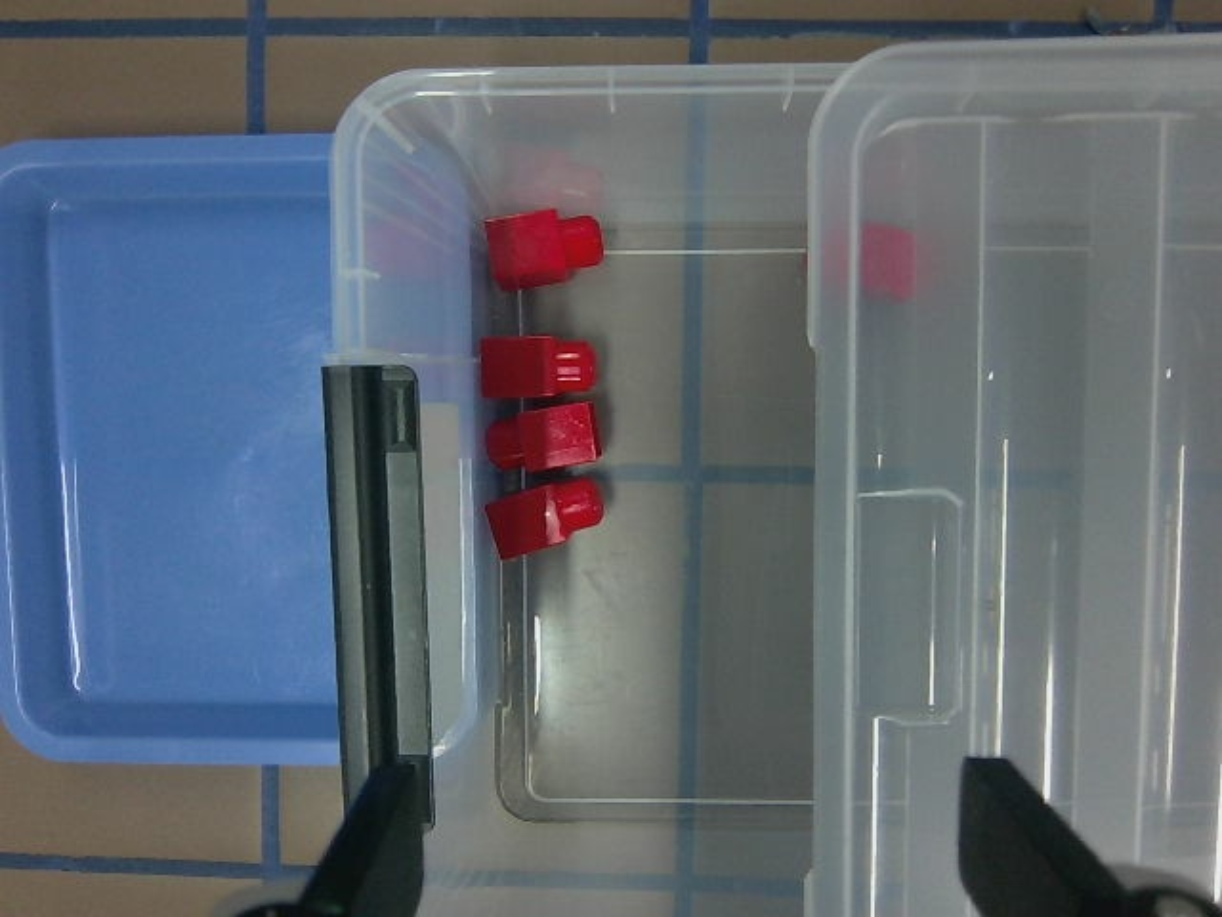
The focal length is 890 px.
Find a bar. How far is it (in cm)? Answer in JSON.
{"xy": [539, 362], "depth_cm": 44.2}
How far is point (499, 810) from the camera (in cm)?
50.1
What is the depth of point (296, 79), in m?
0.476
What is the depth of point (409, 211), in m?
0.355
